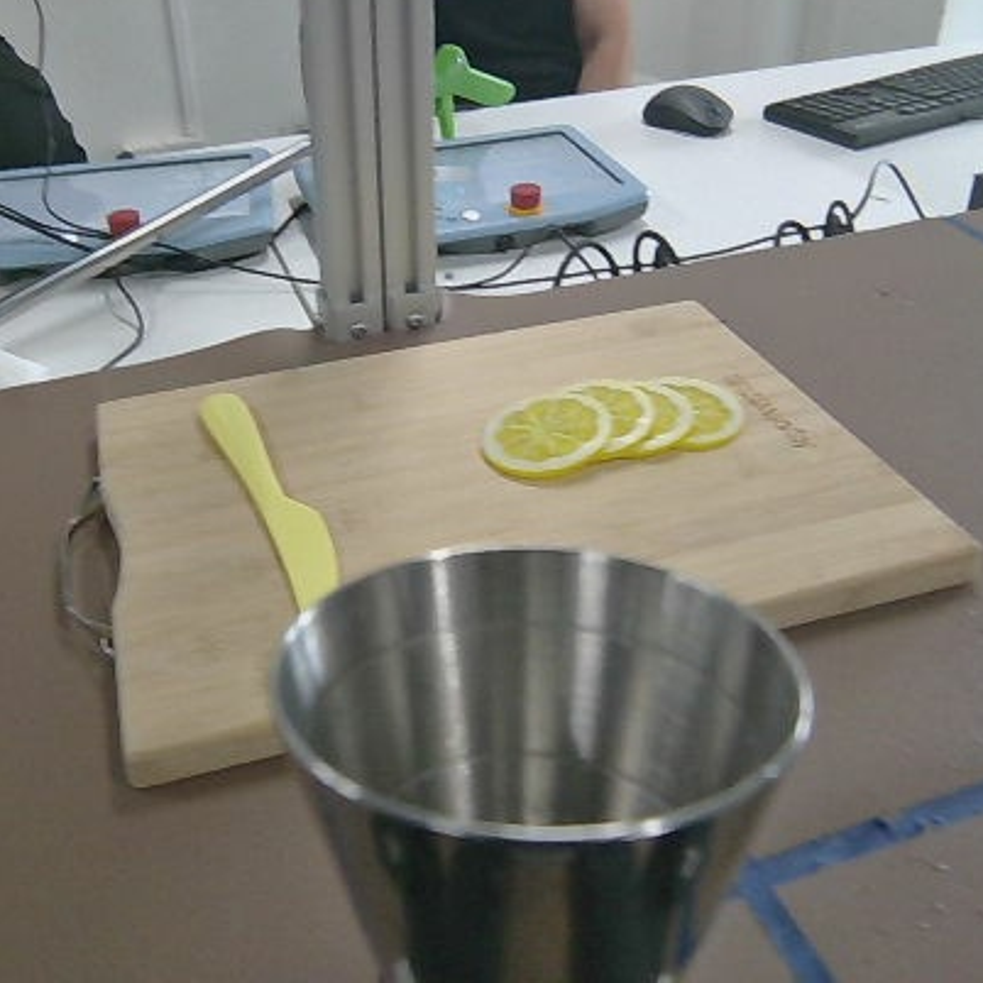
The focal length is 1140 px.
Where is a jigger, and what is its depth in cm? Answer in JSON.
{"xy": [541, 744], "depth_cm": 16.9}
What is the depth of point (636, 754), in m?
0.16
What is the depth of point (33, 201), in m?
1.06
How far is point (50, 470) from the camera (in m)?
0.54
